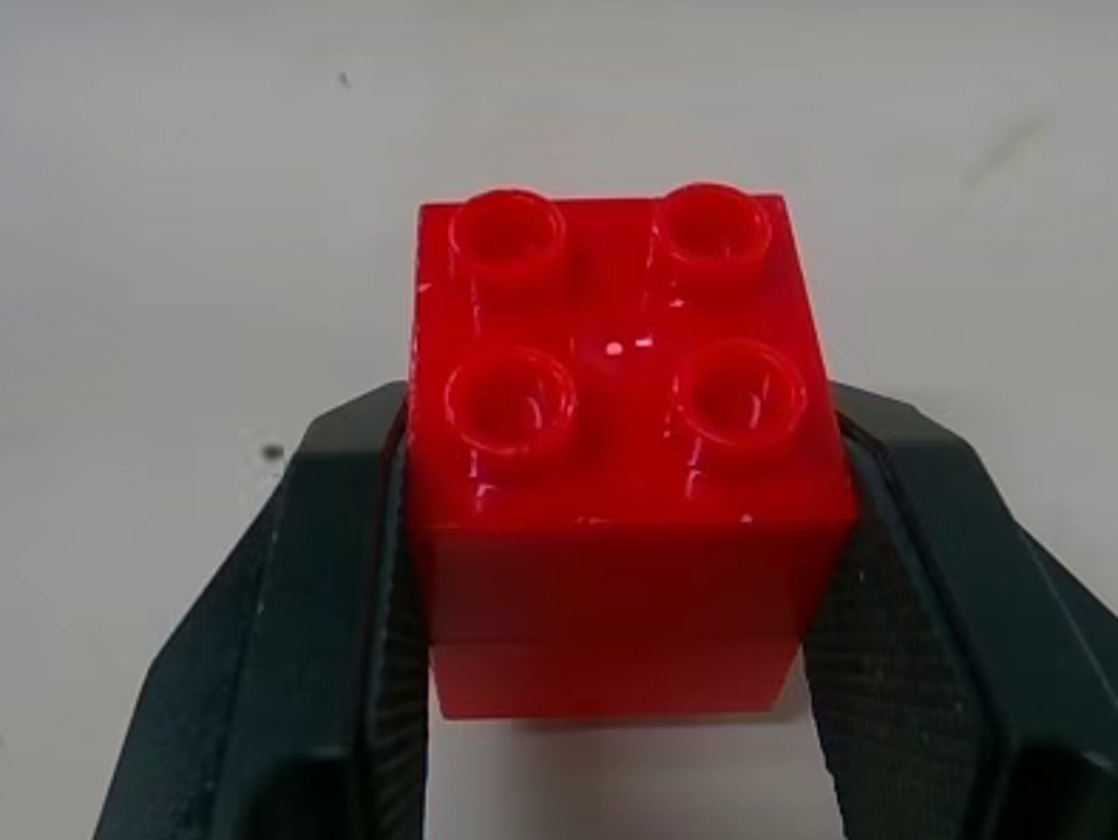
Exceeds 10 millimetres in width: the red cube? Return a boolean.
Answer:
true
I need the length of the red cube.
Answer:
about 44 millimetres
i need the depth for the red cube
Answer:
about 77 millimetres
